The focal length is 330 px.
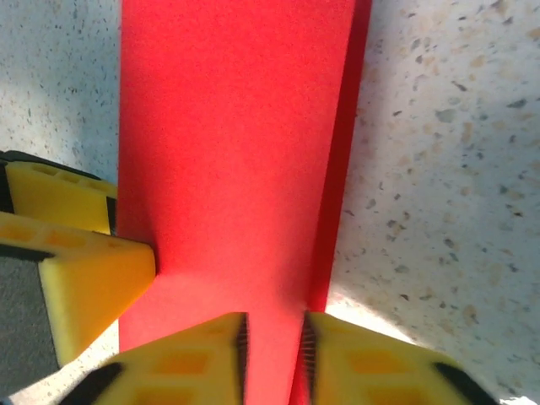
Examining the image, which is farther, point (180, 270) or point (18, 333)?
point (180, 270)

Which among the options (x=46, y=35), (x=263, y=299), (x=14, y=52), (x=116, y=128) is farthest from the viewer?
(x=14, y=52)

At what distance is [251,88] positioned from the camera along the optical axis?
9.6cm

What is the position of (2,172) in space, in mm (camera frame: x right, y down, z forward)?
(-109, -14, 132)

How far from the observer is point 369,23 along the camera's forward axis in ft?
0.295

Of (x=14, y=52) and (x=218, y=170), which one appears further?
(x=14, y=52)

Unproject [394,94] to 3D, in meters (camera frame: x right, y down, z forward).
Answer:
(0.033, -0.030, 0.089)

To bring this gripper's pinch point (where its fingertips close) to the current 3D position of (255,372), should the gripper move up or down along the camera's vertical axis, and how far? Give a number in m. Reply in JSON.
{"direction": "down", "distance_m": 0.022}

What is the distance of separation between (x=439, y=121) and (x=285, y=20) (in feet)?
0.159

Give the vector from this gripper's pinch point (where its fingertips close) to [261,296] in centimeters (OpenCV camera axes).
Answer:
(-0.4, -0.6, 1.1)

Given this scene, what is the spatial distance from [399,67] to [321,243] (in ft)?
0.173

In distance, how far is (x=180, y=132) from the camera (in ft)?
0.358

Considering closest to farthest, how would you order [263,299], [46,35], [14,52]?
[263,299] < [46,35] < [14,52]

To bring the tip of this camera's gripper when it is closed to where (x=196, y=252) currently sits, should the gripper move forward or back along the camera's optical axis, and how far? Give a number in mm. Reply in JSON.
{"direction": "forward", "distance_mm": 20}

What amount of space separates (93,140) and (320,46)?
0.477 feet

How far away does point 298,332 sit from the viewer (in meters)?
0.100

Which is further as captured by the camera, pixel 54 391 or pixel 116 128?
pixel 54 391

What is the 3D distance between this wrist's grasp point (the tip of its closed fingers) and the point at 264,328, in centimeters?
1.4

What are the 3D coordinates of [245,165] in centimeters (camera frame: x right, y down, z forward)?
(-0.8, -1.2, 10.1)

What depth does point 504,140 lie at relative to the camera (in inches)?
3.02

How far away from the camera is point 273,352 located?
4.19 inches

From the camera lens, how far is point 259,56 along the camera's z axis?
9.3 cm

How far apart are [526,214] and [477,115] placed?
0.026 metres

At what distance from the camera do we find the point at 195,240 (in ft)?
0.368

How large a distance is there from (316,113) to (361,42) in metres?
0.023

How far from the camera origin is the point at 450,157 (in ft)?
0.274

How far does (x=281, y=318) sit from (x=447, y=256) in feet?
0.167
